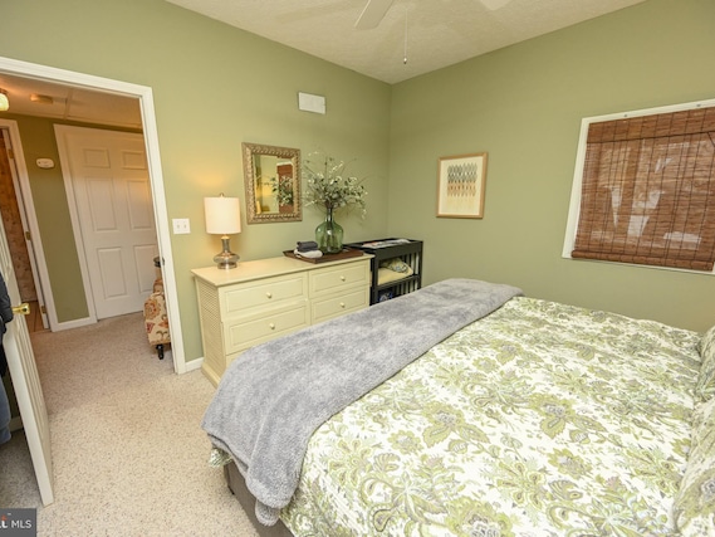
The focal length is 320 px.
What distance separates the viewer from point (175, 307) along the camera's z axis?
8.01 feet

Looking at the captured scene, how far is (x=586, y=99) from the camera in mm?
2440

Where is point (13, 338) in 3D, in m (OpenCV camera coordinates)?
(-1.44, 0.29, 1.31)

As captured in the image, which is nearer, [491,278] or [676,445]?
[676,445]

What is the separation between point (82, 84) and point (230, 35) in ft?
3.59

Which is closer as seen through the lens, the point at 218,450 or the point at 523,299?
the point at 218,450

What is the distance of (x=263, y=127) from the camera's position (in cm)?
271

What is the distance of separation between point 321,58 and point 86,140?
2.70 meters

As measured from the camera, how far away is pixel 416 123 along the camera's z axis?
3.49m

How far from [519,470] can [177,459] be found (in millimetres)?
1741

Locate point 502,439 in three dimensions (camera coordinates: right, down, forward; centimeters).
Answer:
(41, 49, 91)

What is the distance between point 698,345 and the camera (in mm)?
1470

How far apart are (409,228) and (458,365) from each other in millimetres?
2595

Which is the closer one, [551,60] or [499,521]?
[499,521]

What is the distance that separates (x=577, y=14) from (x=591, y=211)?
1408 mm

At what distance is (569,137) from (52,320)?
5216 millimetres

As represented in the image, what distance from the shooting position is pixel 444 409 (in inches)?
40.9

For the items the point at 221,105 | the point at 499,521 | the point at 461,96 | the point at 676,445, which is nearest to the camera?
the point at 499,521

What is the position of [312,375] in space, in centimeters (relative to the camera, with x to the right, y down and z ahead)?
(-16, 39, 115)

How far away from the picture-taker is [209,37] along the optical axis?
2.32 m

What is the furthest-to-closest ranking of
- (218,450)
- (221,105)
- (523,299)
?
(221,105) → (523,299) → (218,450)

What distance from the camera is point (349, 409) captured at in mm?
1033

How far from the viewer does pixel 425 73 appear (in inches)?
130
